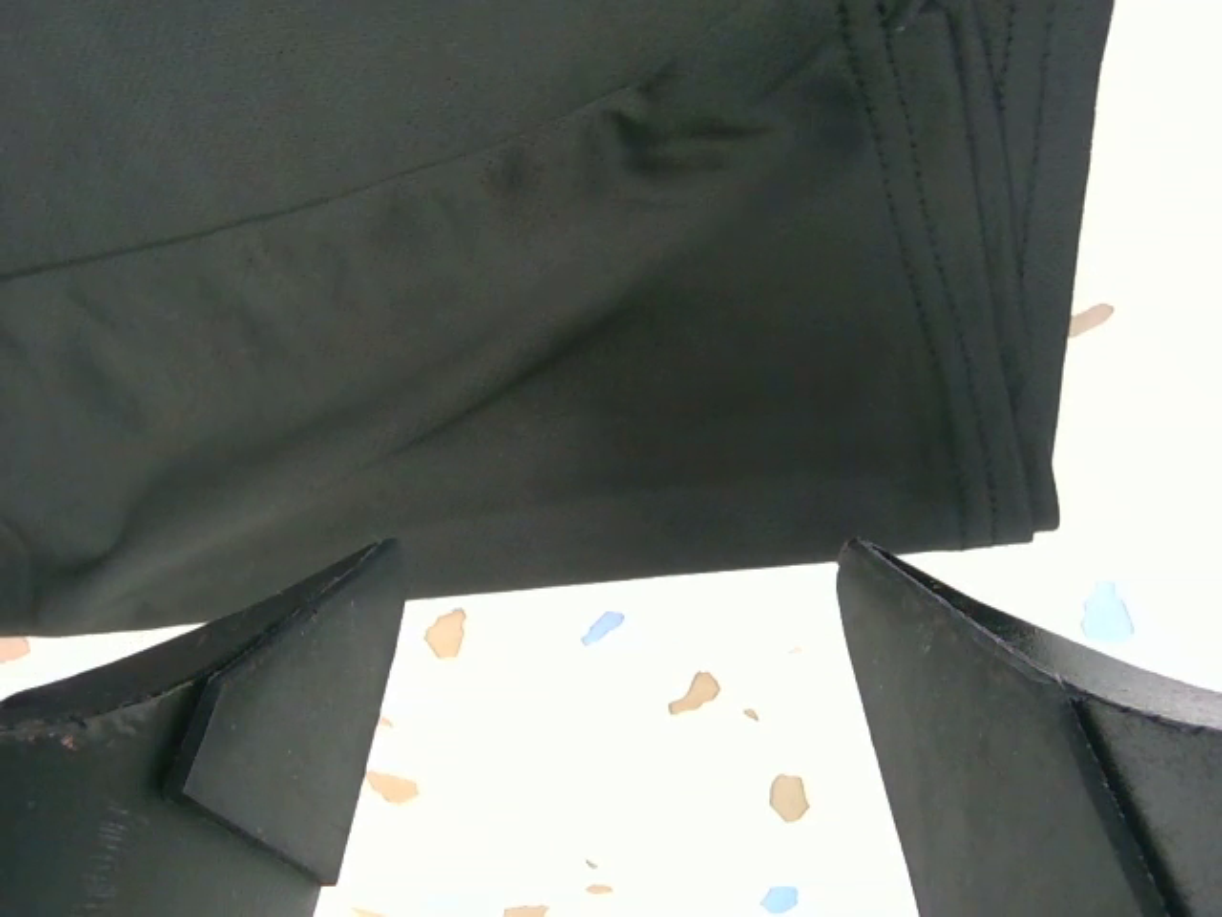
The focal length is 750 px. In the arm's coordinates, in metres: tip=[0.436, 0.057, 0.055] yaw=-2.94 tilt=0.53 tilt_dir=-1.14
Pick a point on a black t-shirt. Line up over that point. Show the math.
Black t-shirt: pixel (541, 291)
Going straight down, the gripper lands at: (643, 482)
Gap right in the picture ≈ -0.023 m
Gap up in the picture ≈ 0.047 m
Picture right, in the arm's axes = (cos(yaw), sin(yaw)) = (cos(-2.94), sin(-2.94)) = (-0.980, -0.200)
Picture up, in the arm's axes = (-sin(yaw), cos(yaw)) = (0.200, -0.980)
Move = gap right × picture right + gap up × picture up = -0.023 × (-0.980, -0.200) + 0.047 × (0.200, -0.980) = (0.032, -0.041) m
Goal = tip + move = (0.436, 0.057) + (0.032, -0.041) = (0.468, 0.016) m
Length of the move = √(0.032² + (-0.041)²) = 0.052 m
Lined up to begin with (within 0.02 m)? 0.052 ≥ 0.02, so no
